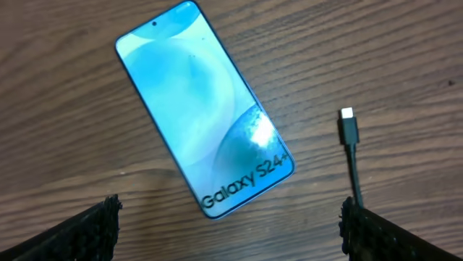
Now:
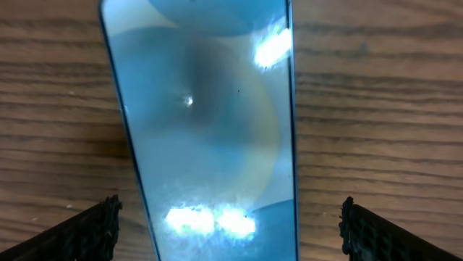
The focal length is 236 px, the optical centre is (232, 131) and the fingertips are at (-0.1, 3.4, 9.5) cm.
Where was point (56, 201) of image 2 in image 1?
[114, 172]
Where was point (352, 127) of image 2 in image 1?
[272, 52]
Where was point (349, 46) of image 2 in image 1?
[245, 15]
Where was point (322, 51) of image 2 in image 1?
[232, 23]
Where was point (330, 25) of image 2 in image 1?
[230, 10]
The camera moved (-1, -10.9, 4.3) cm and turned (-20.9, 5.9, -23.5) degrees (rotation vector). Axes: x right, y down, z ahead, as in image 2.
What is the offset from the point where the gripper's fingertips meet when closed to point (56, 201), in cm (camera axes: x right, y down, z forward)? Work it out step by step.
Match in image 1: (114, 172)
Lens distortion: small
With the camera's turn undone = (114, 172) rotated by (20.9, -5.9, 23.5) degrees = (87, 25)
Parallax in y = 25 - 201 = -176 px
Pixels from centre = 25 - 131 = -106 px
Depth = (focal length * move down - pixels from centre * move ahead) / parallax = (236 * (-10.9) - (-106) * 4.3) / (-176) = (-2572.4 - (-455.8)) / (-176) = -2116.6 / (-176) = 12.0 cm
Right of the camera = (x - centre x) * depth / focal length = (56 - 232) * 12.0 / 236 = -8.9 cm
Down from the camera = (y - centre y) * depth / focal length = (201 - 131) * 12.0 / 236 = 3.6 cm
From the fingertips = (right, down, depth) - fingertips = (-8.9, 3.6, 12.0) - (-0.1, 3.4, 9.5) = (-8.8, 0.2, 2.5) cm
Between the fingers? no
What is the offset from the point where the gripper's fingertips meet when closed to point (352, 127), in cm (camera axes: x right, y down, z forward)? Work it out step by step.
Match in image 1: (272, 52)
Lens distortion: small
With the camera's turn undone = (272, 52) rotated by (20.9, -5.9, 23.5) degrees = (306, -33)
Parallax in y = -33 - 127 = -160 px
Pixels from centre = -33 - 131 = -164 px
Depth = (focal length * move down - pixels from centre * move ahead) / parallax = (236 * (-10.9) - (-164) * 4.3) / (-160) = (-2572.4 - (-705.2)) / (-160) = -1867.2 / (-160) = 11.7 cm
Right of the camera = (x - centre x) * depth / focal length = (352 - 232) * 11.7 / 236 = 5.9 cm
Down from the camera = (y - centre y) * depth / focal length = (127 - 131) * 11.7 / 236 = -0.2 cm
From the fingertips = (right, down, depth) - fingertips = (5.9, -0.2, 11.7) - (-0.1, 3.4, 9.5) = (6.0, -3.6, 2.2) cm
Between the fingers? no
